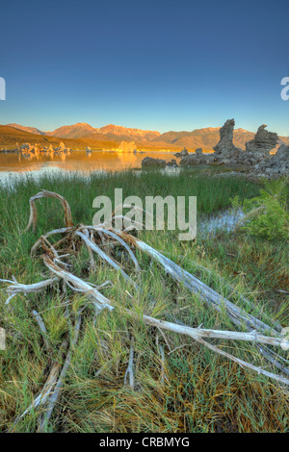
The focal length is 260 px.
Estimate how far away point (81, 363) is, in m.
1.363
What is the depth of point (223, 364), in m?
1.340
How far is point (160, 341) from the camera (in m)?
1.486
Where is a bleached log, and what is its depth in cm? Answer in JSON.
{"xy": [45, 388], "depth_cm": 126.8}
